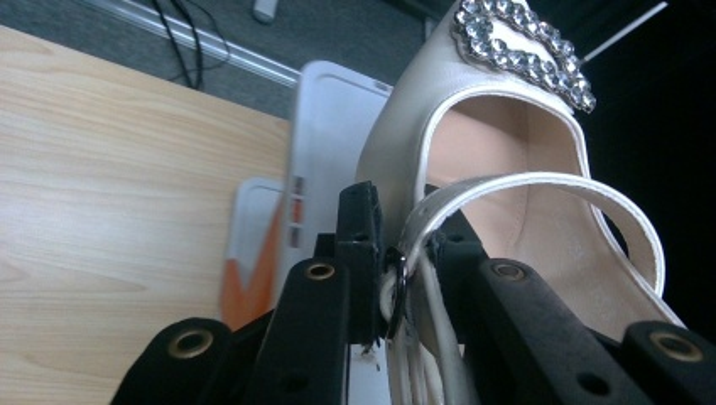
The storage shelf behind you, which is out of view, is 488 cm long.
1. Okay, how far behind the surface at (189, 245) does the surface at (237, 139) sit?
2.4 inches
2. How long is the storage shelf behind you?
488 cm
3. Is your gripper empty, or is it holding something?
Holding something
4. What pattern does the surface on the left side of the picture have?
Light wood grain
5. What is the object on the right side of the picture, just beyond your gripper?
It is a white women's shoe with an ankle strap.
